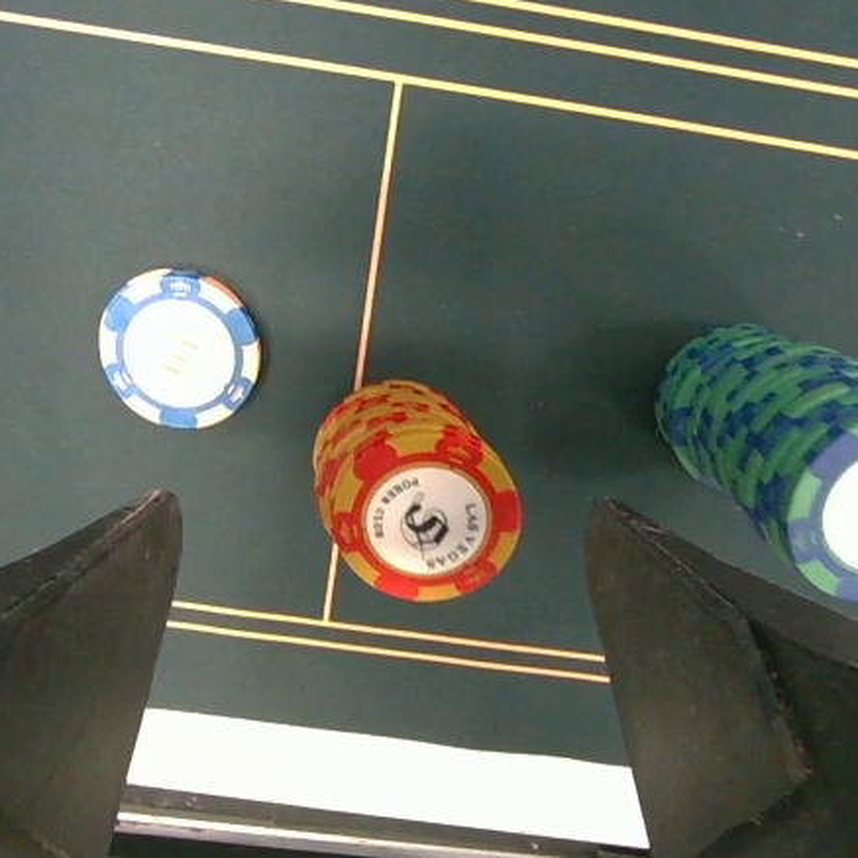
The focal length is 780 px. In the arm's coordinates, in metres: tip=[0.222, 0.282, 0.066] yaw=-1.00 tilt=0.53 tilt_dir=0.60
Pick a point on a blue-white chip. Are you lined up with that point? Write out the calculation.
Blue-white chip: at (177, 338)
Spot straight below the gripper: (385, 487)
Gap right in the picture ≈ -0.053 m
Gap up in the picture ≈ 0.022 m
Picture right, in the arm's axes = (cos(yaw), sin(yaw)) = (cos(-1.00), sin(-1.00)) = (0.540, -0.841)
Picture up, in the arm's axes = (-sin(yaw), cos(yaw)) = (0.841, 0.540)
Move = gap right · picture right + gap up · picture up = -0.053 · (0.540, -0.841) + 0.022 · (0.841, 0.540) = (-0.010, 0.056) m
Target = tip + move = (0.222, 0.282) + (-0.010, 0.056) = (0.212, 0.338) m
Distance to move = √((-0.010)² + 0.056²) = 0.057 m
Lined up (within 0.02 m)? 0.057 ≥ 0.02, so no
